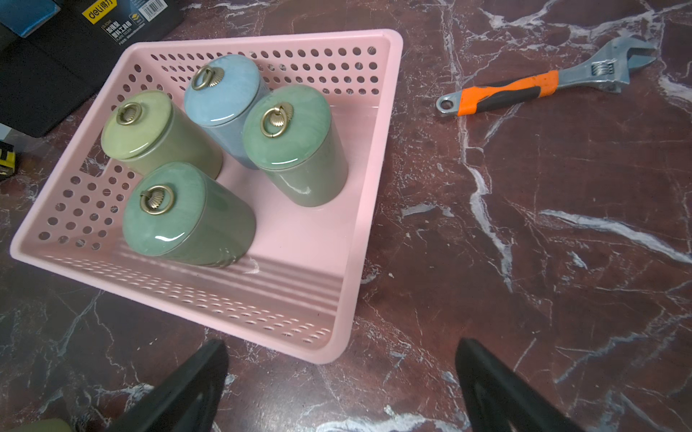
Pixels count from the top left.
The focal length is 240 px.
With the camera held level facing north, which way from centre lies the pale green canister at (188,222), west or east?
west

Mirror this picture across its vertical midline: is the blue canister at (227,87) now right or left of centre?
right

